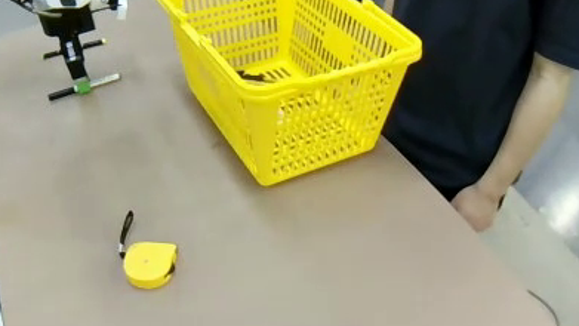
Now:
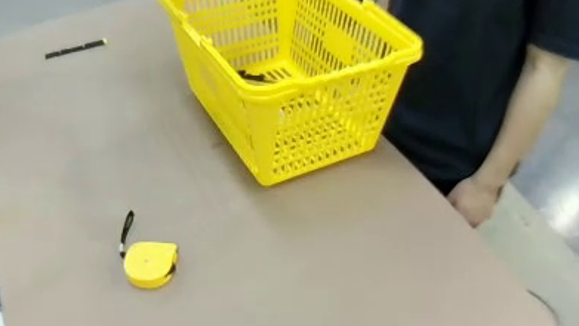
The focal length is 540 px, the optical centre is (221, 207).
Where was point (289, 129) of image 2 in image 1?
[288, 129]
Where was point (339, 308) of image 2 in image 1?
[339, 309]
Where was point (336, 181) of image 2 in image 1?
[336, 181]
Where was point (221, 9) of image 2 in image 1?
[220, 9]
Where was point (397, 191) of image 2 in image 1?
[397, 191]
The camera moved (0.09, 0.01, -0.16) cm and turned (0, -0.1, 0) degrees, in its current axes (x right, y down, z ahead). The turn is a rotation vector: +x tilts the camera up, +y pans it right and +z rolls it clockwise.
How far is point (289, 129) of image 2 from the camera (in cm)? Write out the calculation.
In image 1: (288, 129)
Lens distortion: small
With the camera's turn undone = (288, 129) rotated by (0, 0.1, 0) degrees = (289, 129)
Shift in x = 289 − 289 = 0 px, too small to triangulate
Depth by eye ≈ 64.6 cm
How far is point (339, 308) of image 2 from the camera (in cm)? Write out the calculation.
In image 1: (339, 309)
Lens distortion: small
With the camera's turn undone = (339, 309) rotated by (0, 0.1, 0) degrees = (340, 309)
Shift in x = 340 − 339 = 1 px, too small to triangulate
Depth by eye ≈ 60.0 cm
